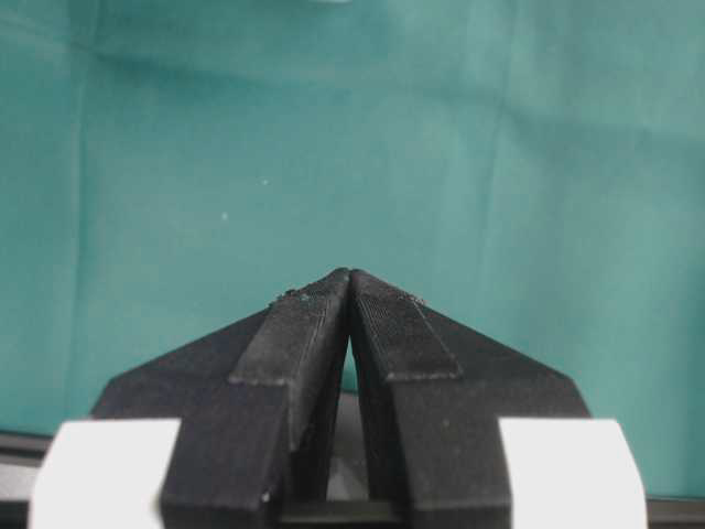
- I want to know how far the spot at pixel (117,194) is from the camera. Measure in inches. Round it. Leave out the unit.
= 15
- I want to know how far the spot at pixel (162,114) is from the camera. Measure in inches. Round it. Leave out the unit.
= 15
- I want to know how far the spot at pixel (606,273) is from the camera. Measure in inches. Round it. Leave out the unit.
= 16
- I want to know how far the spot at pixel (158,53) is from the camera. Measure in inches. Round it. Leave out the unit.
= 15
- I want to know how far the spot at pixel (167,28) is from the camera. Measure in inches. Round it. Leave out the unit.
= 15
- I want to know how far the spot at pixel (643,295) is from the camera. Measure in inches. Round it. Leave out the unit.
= 16
